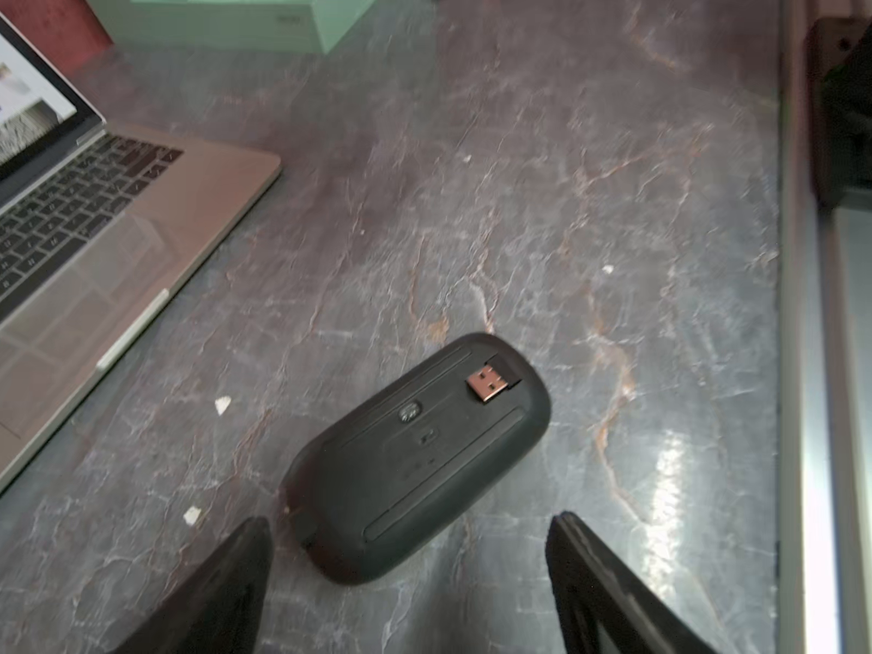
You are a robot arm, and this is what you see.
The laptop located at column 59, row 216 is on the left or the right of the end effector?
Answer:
Left
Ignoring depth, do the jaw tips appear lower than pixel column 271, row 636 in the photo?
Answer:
No
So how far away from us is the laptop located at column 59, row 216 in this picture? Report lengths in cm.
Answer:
28.0 cm
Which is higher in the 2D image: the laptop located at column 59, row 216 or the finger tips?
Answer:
The laptop located at column 59, row 216
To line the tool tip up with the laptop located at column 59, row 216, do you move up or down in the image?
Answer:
Up
